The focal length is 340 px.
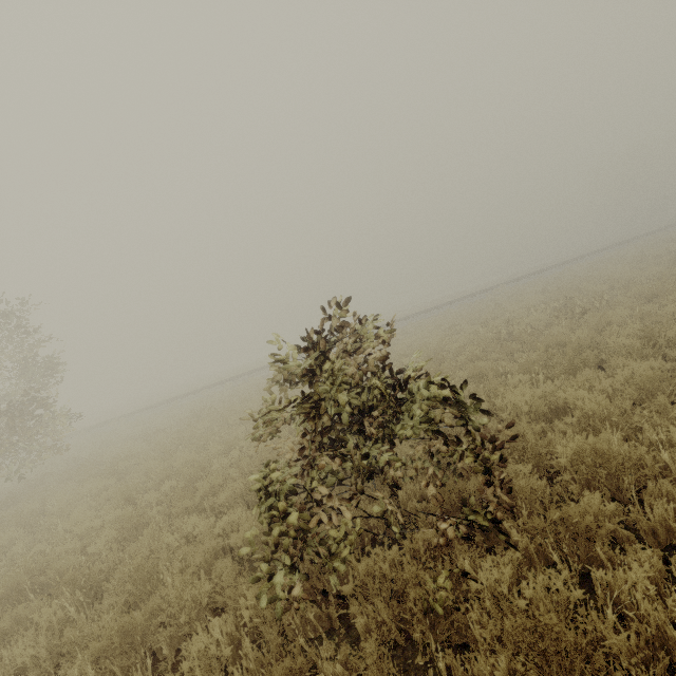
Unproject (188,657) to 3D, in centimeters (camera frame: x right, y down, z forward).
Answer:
(-162, 346, 366)

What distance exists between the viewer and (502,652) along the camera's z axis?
236cm

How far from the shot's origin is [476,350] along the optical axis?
10.6 metres

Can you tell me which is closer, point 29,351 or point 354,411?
point 354,411

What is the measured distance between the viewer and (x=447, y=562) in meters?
3.25

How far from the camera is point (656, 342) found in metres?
6.90

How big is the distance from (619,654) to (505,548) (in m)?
1.49

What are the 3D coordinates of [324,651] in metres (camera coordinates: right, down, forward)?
(-0.13, 2.99, 3.23)

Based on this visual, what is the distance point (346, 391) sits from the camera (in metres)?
3.78

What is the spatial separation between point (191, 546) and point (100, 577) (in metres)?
1.75

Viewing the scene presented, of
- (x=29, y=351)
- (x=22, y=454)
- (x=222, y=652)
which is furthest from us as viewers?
(x=22, y=454)

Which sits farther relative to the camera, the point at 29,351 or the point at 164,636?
the point at 29,351

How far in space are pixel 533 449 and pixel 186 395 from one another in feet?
90.3

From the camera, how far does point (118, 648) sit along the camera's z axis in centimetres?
354

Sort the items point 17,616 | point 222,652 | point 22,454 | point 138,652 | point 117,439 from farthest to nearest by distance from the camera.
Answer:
point 22,454 > point 117,439 > point 17,616 > point 138,652 > point 222,652

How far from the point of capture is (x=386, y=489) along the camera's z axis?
5070 mm

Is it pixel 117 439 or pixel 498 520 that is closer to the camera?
pixel 498 520

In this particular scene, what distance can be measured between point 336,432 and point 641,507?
11.1 ft

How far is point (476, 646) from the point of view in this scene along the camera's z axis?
9.31 ft

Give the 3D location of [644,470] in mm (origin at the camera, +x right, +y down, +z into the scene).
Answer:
(3248, 1403, 3578)

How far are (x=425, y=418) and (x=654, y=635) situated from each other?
6.93 feet

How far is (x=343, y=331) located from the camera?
387 cm
